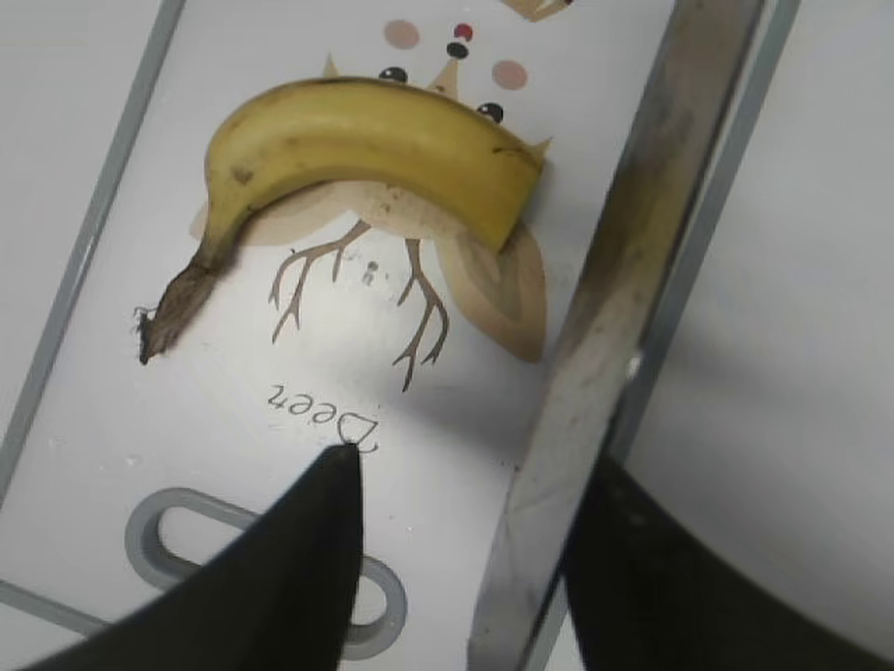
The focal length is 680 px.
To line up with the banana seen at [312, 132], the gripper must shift left.
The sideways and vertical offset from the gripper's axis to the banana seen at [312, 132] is 49 mm to the left and 49 mm up.
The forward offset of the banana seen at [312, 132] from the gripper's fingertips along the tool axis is 132 mm.
